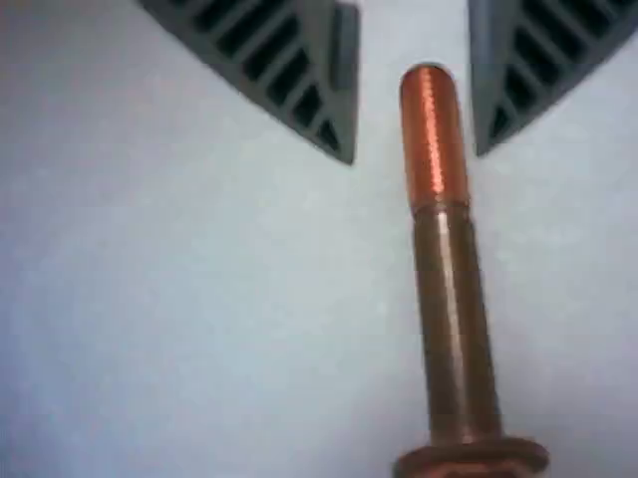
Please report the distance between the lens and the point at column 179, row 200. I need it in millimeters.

167 millimeters

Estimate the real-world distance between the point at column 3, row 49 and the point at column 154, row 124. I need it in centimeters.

5.2 centimeters

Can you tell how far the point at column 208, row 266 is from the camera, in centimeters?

17.6 centimeters

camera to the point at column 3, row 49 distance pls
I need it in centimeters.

14.6 centimeters

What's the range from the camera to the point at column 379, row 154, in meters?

0.160 meters

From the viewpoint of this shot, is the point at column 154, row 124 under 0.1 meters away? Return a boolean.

False

